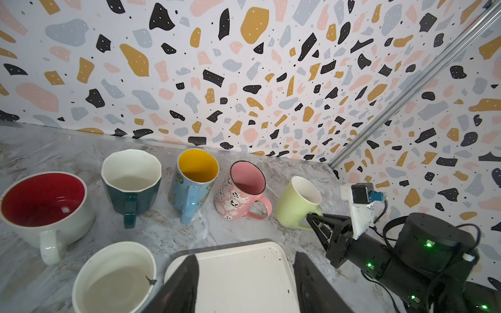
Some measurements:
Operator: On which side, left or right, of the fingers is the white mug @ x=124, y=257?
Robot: left
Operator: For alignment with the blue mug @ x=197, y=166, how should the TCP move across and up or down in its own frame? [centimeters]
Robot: 10.7 cm to the left, 9.3 cm down
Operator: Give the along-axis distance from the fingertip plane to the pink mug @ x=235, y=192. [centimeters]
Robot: ~23.9 cm
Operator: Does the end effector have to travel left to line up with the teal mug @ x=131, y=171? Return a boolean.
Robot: true
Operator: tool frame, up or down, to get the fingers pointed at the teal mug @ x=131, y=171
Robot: down
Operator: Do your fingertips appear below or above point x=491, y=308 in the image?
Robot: above
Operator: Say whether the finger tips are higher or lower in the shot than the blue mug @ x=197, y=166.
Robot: lower
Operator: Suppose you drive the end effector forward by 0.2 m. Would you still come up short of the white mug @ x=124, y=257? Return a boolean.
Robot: false
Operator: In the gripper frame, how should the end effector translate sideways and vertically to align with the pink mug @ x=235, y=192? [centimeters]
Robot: 2.0 cm to the left, 12.5 cm down
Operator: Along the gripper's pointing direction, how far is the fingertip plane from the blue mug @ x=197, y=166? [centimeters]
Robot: ~28.8 cm
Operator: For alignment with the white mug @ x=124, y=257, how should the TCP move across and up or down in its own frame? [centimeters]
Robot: 16.7 cm to the left, 12.6 cm down
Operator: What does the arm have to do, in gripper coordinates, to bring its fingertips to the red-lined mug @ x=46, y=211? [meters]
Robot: 0.322 m to the left, 0.101 m down, 0.163 m forward
